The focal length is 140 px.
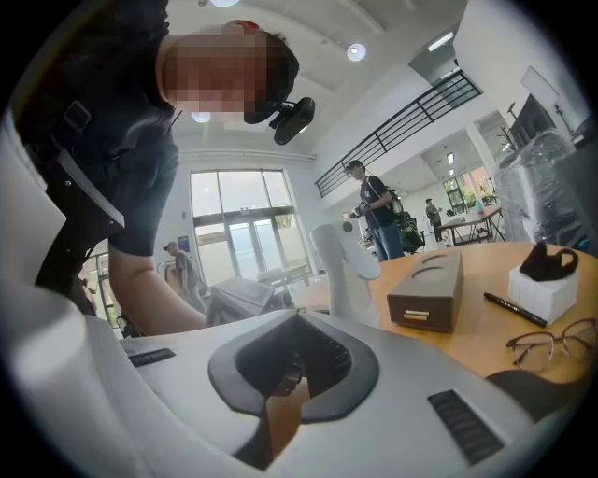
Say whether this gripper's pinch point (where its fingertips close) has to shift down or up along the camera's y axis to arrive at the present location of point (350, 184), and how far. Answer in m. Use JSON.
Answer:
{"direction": "up", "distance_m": 2.308}

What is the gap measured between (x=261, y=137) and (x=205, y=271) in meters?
6.211

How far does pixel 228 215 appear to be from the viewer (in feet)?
16.877

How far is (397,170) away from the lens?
4.229 m

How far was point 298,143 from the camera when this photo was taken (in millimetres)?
6861

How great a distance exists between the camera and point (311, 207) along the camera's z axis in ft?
22.182

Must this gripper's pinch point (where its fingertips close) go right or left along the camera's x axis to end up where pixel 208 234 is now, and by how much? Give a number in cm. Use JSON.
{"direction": "left", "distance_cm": 324.9}

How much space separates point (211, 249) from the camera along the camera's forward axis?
457.4 cm

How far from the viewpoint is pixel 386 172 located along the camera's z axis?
13.909ft

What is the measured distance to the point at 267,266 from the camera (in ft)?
18.073

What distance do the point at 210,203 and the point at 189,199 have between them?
817mm

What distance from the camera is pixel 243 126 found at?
171.54 inches

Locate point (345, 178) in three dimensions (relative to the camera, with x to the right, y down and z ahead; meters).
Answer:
(2.046, -2.594, 5.728)

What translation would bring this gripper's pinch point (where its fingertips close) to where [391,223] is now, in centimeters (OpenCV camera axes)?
(135.0, -26.0, 169.6)

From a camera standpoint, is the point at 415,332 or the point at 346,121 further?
the point at 346,121

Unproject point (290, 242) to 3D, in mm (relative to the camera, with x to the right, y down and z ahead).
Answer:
(-373, 193, 6276)

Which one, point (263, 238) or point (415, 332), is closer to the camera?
point (415, 332)

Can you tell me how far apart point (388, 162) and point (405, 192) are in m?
5.081

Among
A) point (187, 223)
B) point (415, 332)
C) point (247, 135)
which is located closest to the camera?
point (415, 332)

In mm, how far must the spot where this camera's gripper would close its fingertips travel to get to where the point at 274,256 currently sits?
5778

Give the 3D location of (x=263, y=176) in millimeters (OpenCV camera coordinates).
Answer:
(-1677, -2899, 6263)

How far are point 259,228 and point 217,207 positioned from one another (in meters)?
1.861

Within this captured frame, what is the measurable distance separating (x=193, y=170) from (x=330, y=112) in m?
6.482

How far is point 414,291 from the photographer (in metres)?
0.239

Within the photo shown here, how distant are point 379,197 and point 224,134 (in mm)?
6469

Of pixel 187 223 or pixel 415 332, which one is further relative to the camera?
pixel 187 223

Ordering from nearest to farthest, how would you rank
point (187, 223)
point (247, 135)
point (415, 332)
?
point (415, 332), point (187, 223), point (247, 135)
